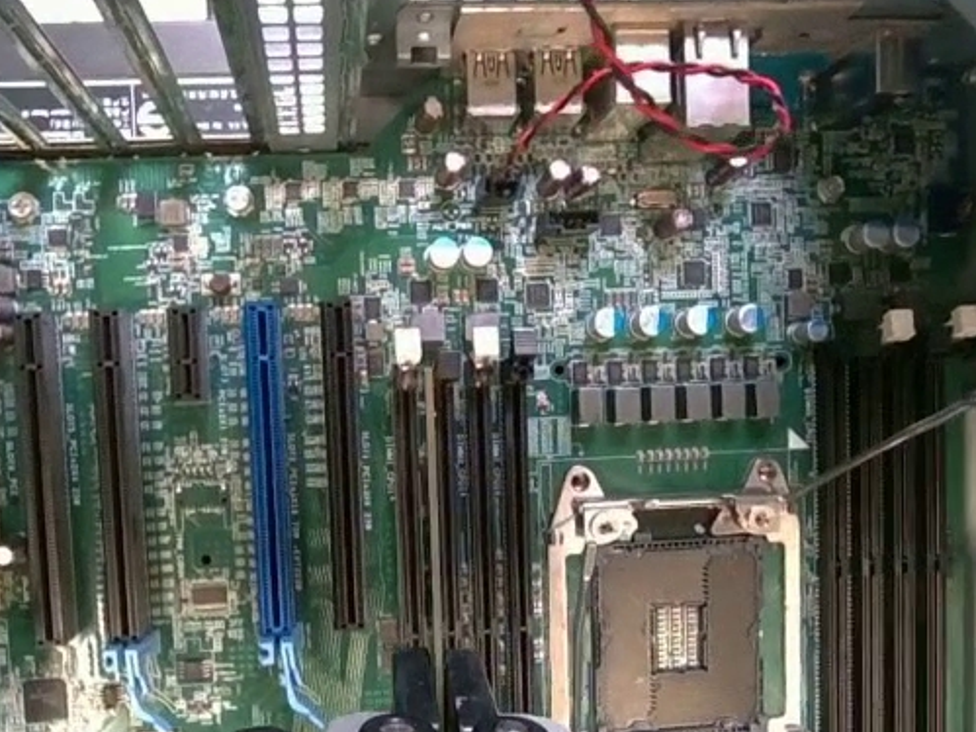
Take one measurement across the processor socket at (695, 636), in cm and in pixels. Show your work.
Real size ~ 4.9 cm
Endpoints: (598, 640), (758, 635)
Size in pixels = sqrt((758 - 598)**2 + (640 - 635)**2) = 160 px
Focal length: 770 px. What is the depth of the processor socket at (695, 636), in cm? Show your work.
Depth = focal length * real size / size in pixels = 770 * 4.9 / 160 = 23.6 cm
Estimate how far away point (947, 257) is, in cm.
22.8
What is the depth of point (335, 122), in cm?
19.6
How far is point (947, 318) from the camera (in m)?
0.223
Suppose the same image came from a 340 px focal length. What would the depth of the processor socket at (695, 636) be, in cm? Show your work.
Depth = focal length * real size / size in pixels = 340 * 4.9 / 160 = 10.4 cm
